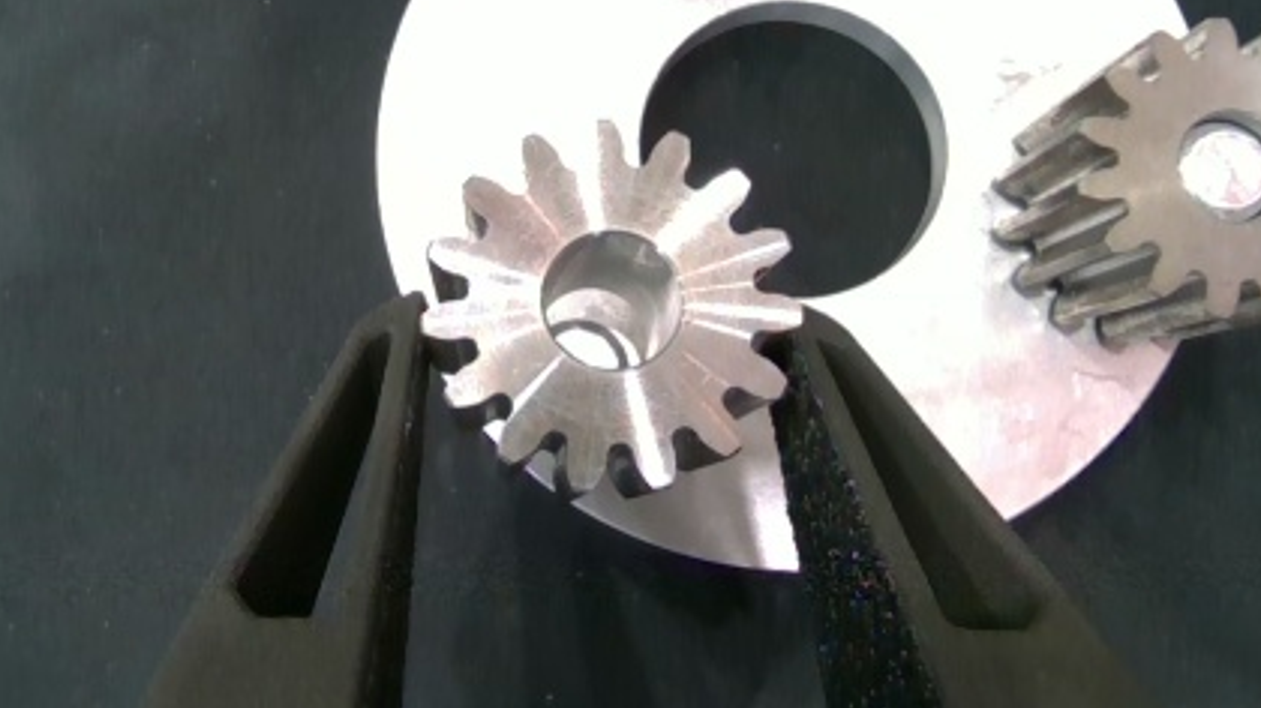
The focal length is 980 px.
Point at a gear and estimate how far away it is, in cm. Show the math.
Position in the image: (1190, 175)
Edges: (1154, 38), (1227, 329)
Apparent span = √((1227 − 1154)² + (329 − 38)²) = 300 px
Real span ≈ 4.2 cm
Distance = focal length × real span ÷ apparent span = 980 × 4.2 ÷ 300 = 13.7 cm
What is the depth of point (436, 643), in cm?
16.3
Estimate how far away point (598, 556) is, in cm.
16.4
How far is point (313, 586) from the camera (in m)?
0.090
